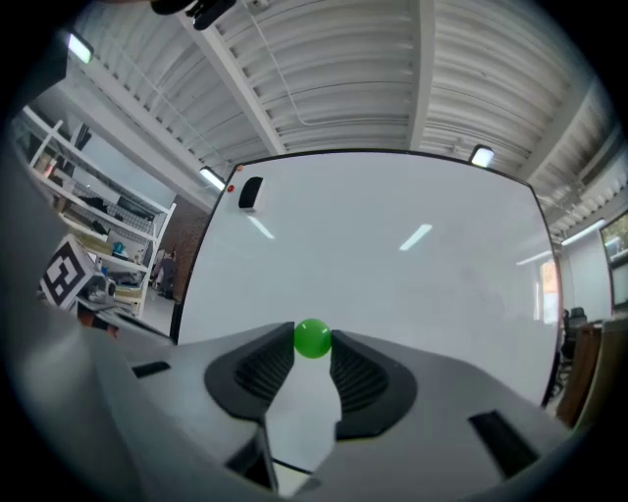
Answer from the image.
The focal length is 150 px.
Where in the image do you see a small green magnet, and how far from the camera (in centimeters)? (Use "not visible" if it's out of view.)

x=314, y=339, 10.0 centimetres

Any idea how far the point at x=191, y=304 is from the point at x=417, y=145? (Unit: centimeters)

201.2

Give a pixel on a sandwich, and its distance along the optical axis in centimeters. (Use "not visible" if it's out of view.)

not visible

